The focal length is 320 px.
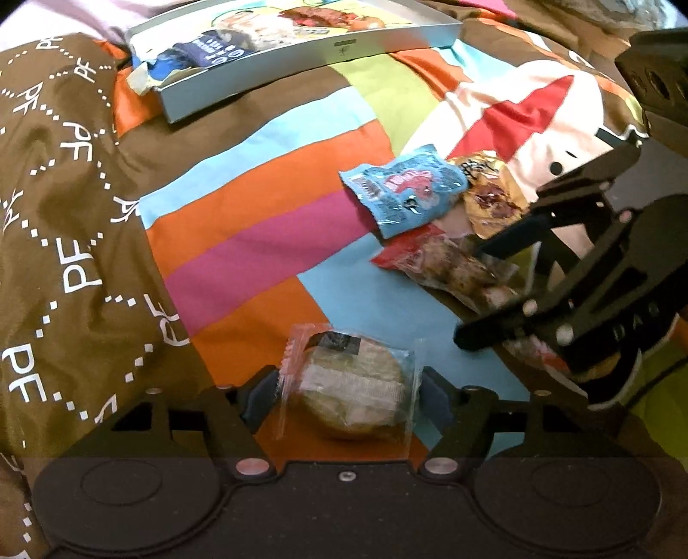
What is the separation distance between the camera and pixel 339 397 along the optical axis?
13.0cm

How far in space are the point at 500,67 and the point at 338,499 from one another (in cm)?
42.7

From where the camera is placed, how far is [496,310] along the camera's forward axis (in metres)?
0.135

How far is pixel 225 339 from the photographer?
0.166 m

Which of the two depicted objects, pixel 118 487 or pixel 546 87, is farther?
pixel 546 87

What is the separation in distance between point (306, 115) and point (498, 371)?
8.86 inches

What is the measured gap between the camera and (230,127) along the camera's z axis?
0.721 ft

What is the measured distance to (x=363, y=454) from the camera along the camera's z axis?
0.427ft

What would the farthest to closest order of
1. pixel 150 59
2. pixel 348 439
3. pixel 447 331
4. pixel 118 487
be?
1. pixel 150 59
2. pixel 447 331
3. pixel 348 439
4. pixel 118 487

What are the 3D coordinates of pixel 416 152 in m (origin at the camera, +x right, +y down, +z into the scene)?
(0.057, -0.120, 0.243)

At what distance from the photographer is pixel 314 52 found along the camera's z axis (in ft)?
0.718

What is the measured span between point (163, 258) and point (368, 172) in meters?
0.155

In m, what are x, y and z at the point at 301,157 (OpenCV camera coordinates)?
(-0.033, -0.100, 0.213)

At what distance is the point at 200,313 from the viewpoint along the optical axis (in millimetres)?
171

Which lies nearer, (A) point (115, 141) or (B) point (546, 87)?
(A) point (115, 141)

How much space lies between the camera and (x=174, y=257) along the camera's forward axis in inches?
6.95

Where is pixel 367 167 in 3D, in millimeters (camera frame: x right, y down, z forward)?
(15, -98, 228)

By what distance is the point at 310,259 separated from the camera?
19.5 cm

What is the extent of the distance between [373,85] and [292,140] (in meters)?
0.101

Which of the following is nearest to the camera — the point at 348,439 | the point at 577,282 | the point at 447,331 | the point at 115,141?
the point at 577,282

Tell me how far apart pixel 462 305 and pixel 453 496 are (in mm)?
144

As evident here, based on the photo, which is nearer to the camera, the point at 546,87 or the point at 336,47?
the point at 336,47

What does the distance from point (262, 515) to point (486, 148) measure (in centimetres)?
31.6
